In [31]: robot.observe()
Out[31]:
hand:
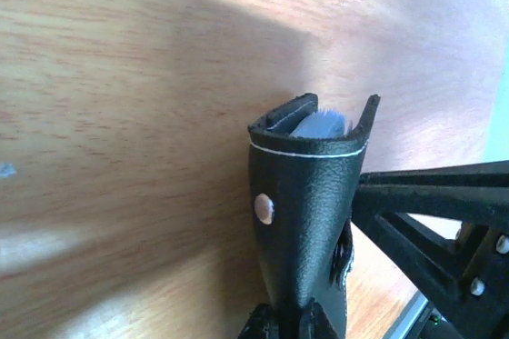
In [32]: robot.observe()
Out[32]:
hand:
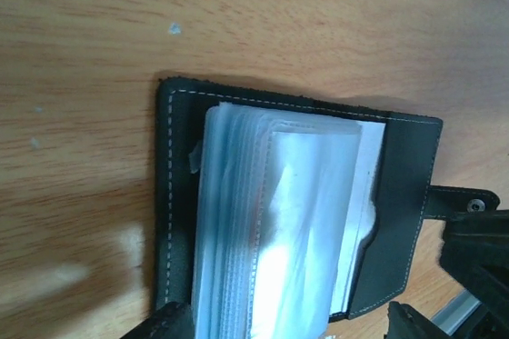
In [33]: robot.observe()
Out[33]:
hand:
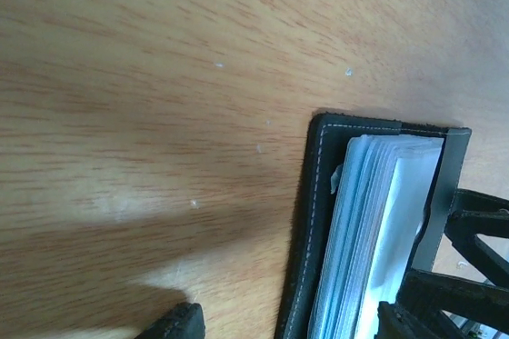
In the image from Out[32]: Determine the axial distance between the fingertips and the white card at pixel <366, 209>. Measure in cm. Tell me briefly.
7.5cm in the pointing direction.

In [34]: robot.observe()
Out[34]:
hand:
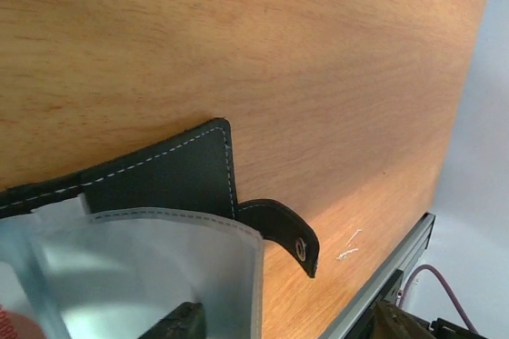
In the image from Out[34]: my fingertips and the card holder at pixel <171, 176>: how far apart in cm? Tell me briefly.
5.7cm from the fingertips.

